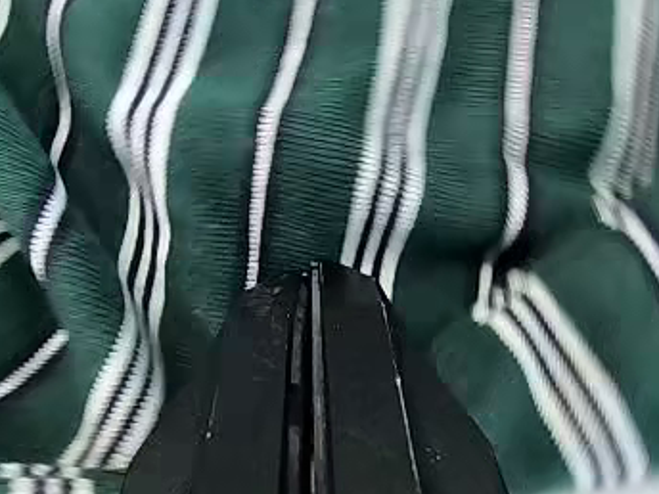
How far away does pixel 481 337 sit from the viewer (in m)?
0.093

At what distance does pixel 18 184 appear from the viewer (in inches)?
3.41

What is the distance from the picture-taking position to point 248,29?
0.103m

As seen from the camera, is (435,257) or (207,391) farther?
(435,257)

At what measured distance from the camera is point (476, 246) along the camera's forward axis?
0.319 ft

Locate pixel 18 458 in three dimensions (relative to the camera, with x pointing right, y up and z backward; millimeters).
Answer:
(-50, -34, -89)

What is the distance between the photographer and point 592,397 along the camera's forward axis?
3.40 inches

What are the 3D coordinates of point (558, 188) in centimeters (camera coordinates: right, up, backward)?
(3.7, 0.9, -9.8)

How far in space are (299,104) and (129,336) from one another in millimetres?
47

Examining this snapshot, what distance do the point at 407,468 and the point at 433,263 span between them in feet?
0.145

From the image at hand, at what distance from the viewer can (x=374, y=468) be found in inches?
2.27

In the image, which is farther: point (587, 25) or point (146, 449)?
point (587, 25)

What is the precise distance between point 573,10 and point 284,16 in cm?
4.8

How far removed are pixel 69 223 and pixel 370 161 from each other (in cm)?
5.0

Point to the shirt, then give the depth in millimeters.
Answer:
[407, 22], 99 millimeters

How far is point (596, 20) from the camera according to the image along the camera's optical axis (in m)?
0.100

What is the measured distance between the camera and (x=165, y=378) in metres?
0.090
